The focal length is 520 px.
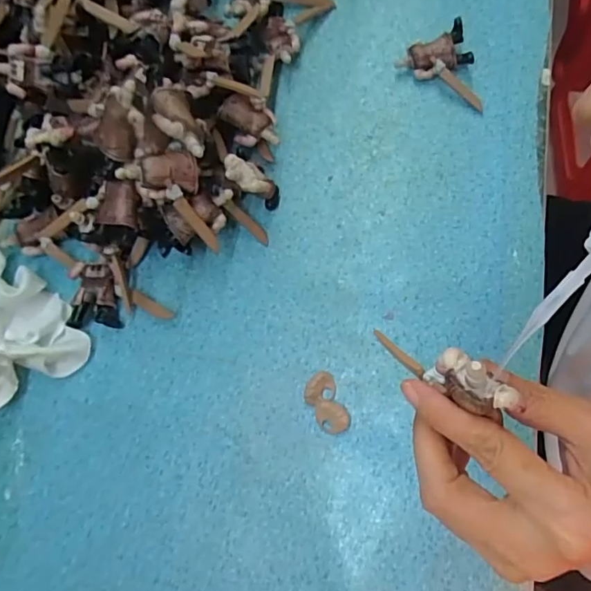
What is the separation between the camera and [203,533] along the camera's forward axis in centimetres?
36.1

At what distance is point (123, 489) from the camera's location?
0.377m

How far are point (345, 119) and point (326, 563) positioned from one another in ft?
1.063

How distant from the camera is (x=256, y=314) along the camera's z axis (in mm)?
388

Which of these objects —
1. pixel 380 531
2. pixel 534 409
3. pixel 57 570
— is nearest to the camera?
pixel 534 409

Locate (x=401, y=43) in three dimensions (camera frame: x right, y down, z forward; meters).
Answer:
(0.093, -0.216, 0.422)

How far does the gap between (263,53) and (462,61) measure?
16.3 cm

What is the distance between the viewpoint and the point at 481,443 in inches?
7.48

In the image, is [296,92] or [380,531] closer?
[380,531]

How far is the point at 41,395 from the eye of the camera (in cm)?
39.9

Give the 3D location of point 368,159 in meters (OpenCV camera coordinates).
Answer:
(0.061, -0.110, 0.404)

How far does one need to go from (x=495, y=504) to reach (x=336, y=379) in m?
0.182

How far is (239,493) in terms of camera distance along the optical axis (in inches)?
14.21

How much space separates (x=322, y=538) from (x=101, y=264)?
0.247 m

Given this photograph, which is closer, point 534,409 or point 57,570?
point 534,409

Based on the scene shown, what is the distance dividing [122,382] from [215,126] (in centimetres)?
20.0

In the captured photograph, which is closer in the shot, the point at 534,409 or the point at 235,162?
the point at 534,409

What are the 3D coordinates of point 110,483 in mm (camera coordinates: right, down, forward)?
(-120, 125, 379)

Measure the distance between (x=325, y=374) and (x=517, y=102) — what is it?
266mm

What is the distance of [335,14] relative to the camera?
0.437 meters

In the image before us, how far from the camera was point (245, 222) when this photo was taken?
397 mm

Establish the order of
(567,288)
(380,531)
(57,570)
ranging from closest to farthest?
(567,288), (380,531), (57,570)

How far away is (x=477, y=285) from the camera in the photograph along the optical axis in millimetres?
364
